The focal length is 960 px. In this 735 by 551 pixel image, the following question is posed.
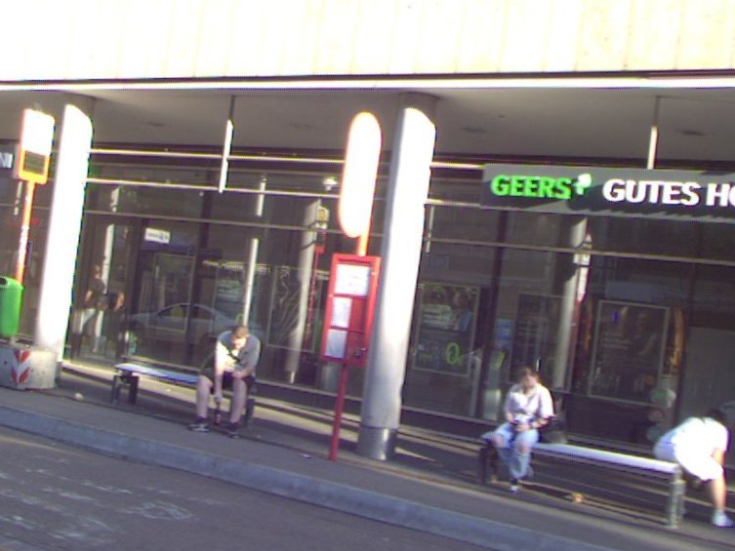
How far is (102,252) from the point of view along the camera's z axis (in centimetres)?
2017

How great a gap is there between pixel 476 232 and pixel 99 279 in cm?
857

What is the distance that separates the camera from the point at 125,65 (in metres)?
12.1

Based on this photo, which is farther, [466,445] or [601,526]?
[466,445]

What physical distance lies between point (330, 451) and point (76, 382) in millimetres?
5327

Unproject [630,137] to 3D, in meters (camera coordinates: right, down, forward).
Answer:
(3.00, -1.52, 11.29)

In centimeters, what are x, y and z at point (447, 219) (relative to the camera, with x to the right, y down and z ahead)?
(127, -85, 1557)

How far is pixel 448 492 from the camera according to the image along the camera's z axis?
869 centimetres

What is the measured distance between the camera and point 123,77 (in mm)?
12073

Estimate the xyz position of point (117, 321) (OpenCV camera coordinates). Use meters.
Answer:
(-4.72, 0.84, 17.96)

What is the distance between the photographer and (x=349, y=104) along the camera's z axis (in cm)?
1138

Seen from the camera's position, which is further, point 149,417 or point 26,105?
point 26,105

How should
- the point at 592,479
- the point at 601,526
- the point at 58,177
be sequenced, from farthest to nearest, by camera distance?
the point at 58,177 → the point at 592,479 → the point at 601,526

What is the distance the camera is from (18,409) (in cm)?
1000

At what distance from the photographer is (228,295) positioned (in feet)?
51.0

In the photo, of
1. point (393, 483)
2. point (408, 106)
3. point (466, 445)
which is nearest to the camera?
point (393, 483)

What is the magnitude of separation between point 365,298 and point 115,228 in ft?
27.0

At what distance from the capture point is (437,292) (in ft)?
45.6

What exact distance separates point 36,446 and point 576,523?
498cm

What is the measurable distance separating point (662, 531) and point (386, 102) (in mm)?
5364

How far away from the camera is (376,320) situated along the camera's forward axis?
10.2 metres

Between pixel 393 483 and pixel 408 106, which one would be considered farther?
pixel 408 106

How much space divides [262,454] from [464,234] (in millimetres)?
7649
